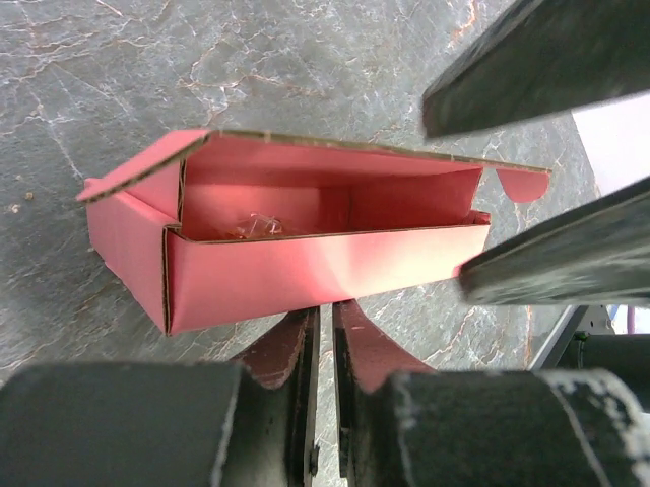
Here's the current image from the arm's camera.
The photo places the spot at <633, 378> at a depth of 0.307 metres.
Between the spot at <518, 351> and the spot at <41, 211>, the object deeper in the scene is the spot at <518, 351>.
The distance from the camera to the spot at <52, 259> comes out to 0.134 metres.
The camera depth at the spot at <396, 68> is 0.282 metres.
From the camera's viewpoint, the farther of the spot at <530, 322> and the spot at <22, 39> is the spot at <530, 322>.
